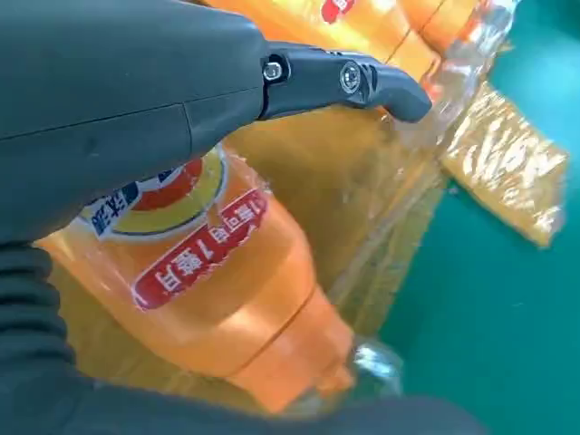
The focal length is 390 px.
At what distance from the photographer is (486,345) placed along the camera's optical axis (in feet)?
0.681

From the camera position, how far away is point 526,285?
0.234 meters

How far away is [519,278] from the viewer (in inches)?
9.19

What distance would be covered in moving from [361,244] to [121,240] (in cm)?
12.1

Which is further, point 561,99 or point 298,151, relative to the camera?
point 561,99

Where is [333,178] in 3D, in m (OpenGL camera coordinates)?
(0.023, 0.021, -0.206)

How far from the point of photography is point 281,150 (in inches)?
7.86

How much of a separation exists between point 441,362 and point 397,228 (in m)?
0.073

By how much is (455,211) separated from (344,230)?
0.081 metres

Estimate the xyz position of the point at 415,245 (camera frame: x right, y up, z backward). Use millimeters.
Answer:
(70, -15, -213)

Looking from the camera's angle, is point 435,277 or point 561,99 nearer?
point 435,277

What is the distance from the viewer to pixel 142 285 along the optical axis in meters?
0.113

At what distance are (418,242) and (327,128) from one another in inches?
3.21

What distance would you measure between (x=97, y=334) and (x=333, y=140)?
0.145m

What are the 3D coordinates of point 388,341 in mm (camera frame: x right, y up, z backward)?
(49, -61, -188)

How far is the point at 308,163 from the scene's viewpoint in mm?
203

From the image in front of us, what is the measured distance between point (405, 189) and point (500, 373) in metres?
0.115

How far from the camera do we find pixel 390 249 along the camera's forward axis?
0.206 m

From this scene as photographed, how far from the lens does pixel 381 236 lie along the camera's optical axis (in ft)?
0.674

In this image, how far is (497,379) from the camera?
0.202 metres
